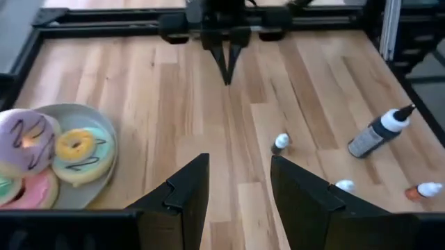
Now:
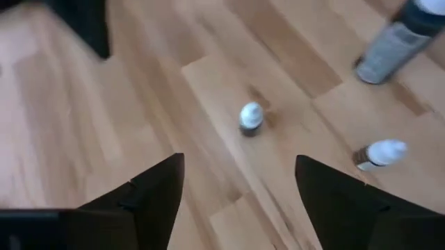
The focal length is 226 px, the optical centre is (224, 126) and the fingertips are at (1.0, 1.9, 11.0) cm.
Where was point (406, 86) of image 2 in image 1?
[374, 166]
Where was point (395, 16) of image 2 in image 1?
[372, 123]
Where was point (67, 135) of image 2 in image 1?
[177, 112]
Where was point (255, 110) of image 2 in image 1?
[285, 138]
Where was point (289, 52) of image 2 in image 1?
[314, 121]
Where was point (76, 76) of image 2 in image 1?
[192, 84]
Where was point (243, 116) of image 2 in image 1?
[277, 139]
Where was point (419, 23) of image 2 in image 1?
[380, 130]
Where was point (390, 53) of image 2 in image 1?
[366, 140]
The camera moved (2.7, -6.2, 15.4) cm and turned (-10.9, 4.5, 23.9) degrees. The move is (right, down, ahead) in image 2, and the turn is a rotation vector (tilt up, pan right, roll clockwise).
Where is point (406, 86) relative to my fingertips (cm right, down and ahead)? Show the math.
Match in image 1: (374, 166)
Lens distortion: small
With the camera's turn undone = (374, 166) rotated by (10.9, -4.5, -23.9) degrees = (346, 65)
Parallax in x = 346 - 406 = -60 px
Pixels from centre = 346 - 224 = 122 px
Depth = (focal length * move right - pixels from centre * move ahead) / parallax = (226 * 2.7 - 122 * 15.4) / (-60) = (610.2 - 1878.8) / (-60) = -1268.6 / (-60) = 21.1 cm
Right of the camera ~ 17.3 cm
Down from the camera ~ -3.9 cm
Offset = (right, down, depth) - fingertips = (17.3, -3.9, 21.1) - (1.0, 1.9, 11.0) = (16.3, -5.8, 10.1) cm
Is that point where the fingertips would close? no
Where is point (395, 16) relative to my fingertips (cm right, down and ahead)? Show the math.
Match in image 1: (372, 123)
Lens distortion: small
With the camera's turn undone = (372, 123) rotated by (10.9, -4.5, -23.9) degrees = (332, 25)
Parallax in x = 332 - 395 = -63 px
Pixels from centre = 332 - 224 = 108 px
Depth = (focal length * move right - pixels from centre * move ahead) / parallax = (226 * 2.7 - 108 * 15.4) / (-63) = (610.2 - 1663.2) / (-63) = -1053 / (-63) = 16.7 cm
Right of the camera ~ 12.8 cm
Down from the camera ~ -8.3 cm
Offset = (right, down, depth) - fingertips = (12.8, -8.3, 16.7) - (1.0, 1.9, 11.0) = (11.8, -10.2, 5.7) cm
Is that point where the fingertips would close? no
